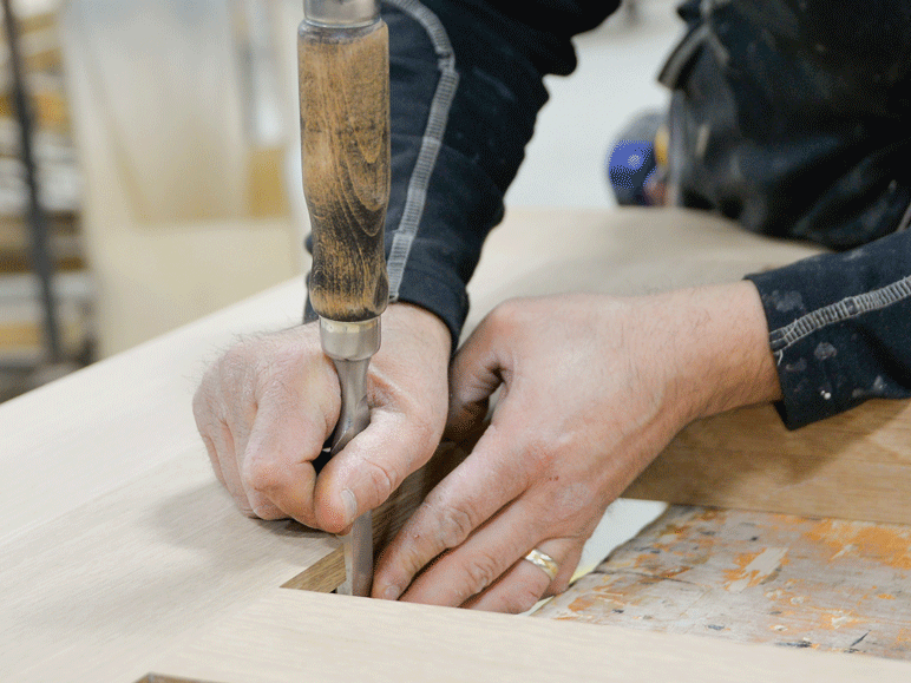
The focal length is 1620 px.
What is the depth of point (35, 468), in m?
0.81
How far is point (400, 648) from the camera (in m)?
0.63
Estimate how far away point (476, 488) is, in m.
0.77
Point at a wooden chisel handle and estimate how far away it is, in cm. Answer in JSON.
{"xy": [345, 163], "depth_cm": 63.7}
